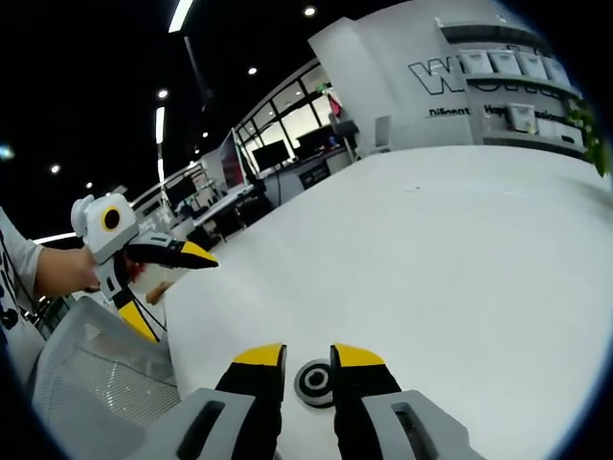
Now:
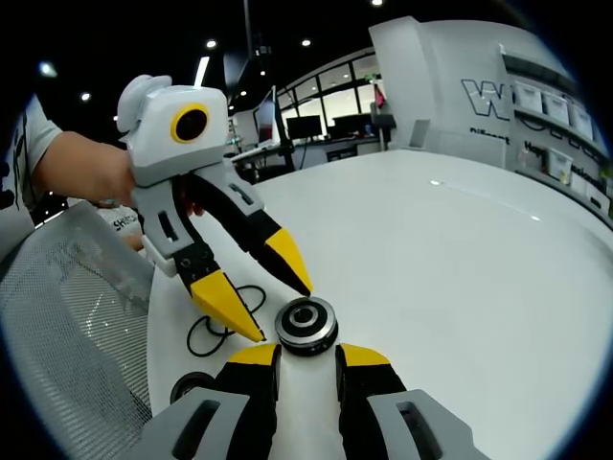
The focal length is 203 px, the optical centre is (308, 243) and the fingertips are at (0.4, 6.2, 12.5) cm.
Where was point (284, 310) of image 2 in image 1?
[300, 374]
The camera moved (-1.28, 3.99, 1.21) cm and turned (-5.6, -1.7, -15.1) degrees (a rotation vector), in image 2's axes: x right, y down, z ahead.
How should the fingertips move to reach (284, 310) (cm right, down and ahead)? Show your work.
Match in image 1: (300, 374)
Lens distortion: too large to triangulate
Estimated depth ~ 13.7 cm
Right of the camera ~ -1.7 cm
Down from the camera ~ 4.7 cm
Offset = (right, down, depth) - fingertips = (-1.7, 4.7, 13.7) - (0.4, 6.2, 12.5) = (-2.1, -1.5, 1.2) cm
Between the fingers? maybe
